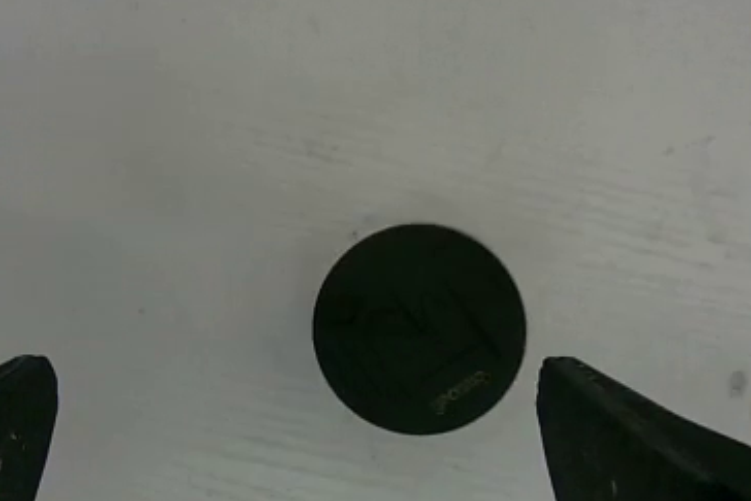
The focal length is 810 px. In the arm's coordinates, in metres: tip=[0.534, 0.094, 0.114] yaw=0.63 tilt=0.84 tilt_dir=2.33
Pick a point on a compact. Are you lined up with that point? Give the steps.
Compact: at (419, 328)
Spot straight below the gripper: (343, 330)
Gap right in the picture ≈ 0.021 m
Gap up in the picture ≈ 0.001 m
Picture right, in the arm's axes = (cos(yaw), sin(yaw)) = (cos(0.63), sin(0.63)) = (0.808, 0.589)
Picture up, in the arm's axes = (-sin(yaw), cos(yaw)) = (-0.589, 0.808)
Move = gap right · picture right + gap up · picture up = 0.021 · (0.808, 0.589) + 0.001 · (-0.589, 0.808) = (0.016, 0.013) m
New position = tip + move = (0.534, 0.094) + (0.016, 0.013) = (0.550, 0.107) m
Length of the move = √(0.016² + 0.013²) = 0.021 m
Lined up (within 0.02 m)? 0.021 ≥ 0.02, so no
